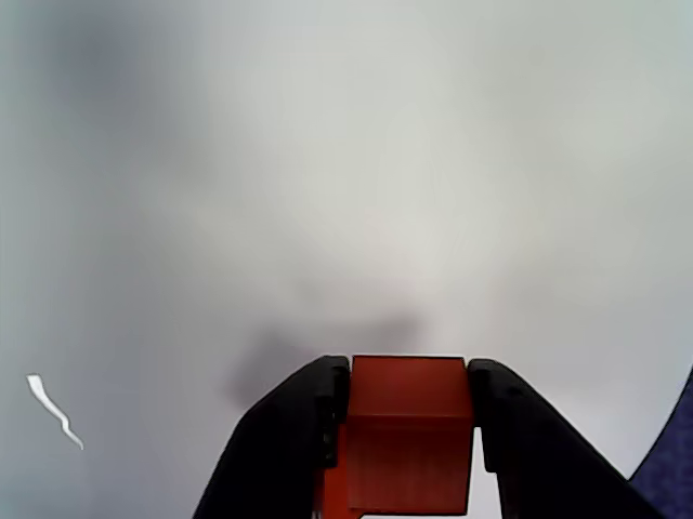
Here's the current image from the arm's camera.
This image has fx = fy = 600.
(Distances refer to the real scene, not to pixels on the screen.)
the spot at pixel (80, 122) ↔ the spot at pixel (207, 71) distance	3.1 centimetres
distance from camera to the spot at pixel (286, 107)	10.6 centimetres
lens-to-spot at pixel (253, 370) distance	13.1 centimetres
